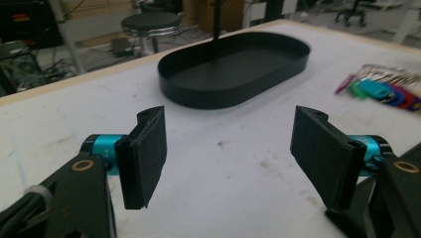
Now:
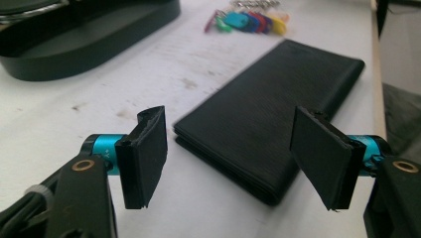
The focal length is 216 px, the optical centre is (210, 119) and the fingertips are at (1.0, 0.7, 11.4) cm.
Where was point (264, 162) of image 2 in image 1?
out of view
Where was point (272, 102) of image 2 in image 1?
out of view
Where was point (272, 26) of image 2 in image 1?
[420, 105]
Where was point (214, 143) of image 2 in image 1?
out of view
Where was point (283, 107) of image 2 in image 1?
out of view
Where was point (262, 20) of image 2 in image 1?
[408, 96]
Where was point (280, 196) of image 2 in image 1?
out of view
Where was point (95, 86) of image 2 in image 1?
[235, 126]
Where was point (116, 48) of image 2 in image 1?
[253, 92]
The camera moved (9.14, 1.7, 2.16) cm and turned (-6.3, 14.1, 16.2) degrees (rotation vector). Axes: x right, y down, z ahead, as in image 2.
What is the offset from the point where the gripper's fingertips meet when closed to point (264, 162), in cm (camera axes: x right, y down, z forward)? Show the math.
Same point in image 1: out of view, so can't triangulate
Estimated depth ~ 14.2 cm
Right of the camera = (x - centre x) * depth / focal length = (264 - 210) * 14.2 / 216 = 3.5 cm
Down from the camera = (y - centre y) * depth / focal length = (162 - 119) * 14.2 / 216 = 2.8 cm
From the fingertips = (right, down, depth) - fingertips = (3.5, 2.8, 14.2) - (1.0, 0.7, 11.4) = (2.5, 2.1, 2.8) cm
Between the fingers? no
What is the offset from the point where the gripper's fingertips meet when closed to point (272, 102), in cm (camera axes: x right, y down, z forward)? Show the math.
Same point in image 1: out of view, so can't triangulate
Estimated depth ~ 18.2 cm
Right of the camera = (x - centre x) * depth / focal length = (272 - 210) * 18.2 / 216 = 5.2 cm
Down from the camera = (y - centre y) * depth / focal length = (102 - 119) * 18.2 / 216 = -1.4 cm
From the fingertips = (right, down, depth) - fingertips = (5.2, -1.4, 18.2) - (1.0, 0.7, 11.4) = (4.2, -2.1, 6.8) cm
Between the fingers? no
